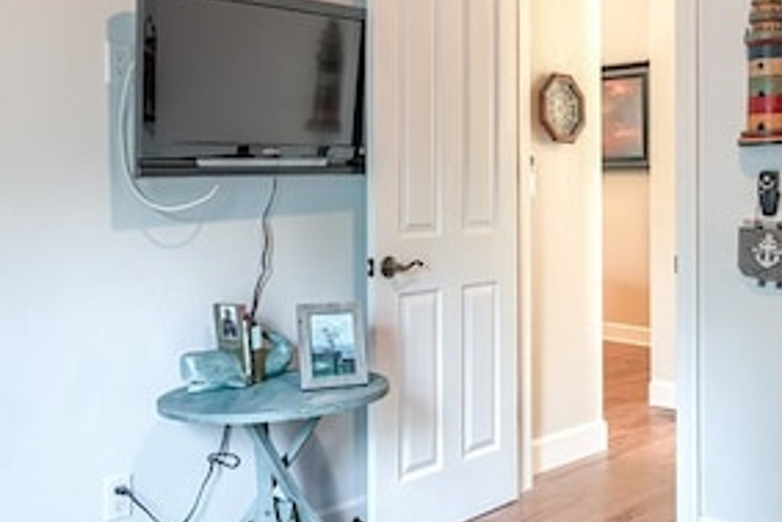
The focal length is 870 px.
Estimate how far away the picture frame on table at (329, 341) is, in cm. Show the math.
Endpoints: (333, 303), (333, 388)
True size ≈ 23.6 cm
Apparent size = 388 - 303 = 85 px
Depth = focal length * true size / apparent size = 870 * 23.6 / 85 = 241.6 cm
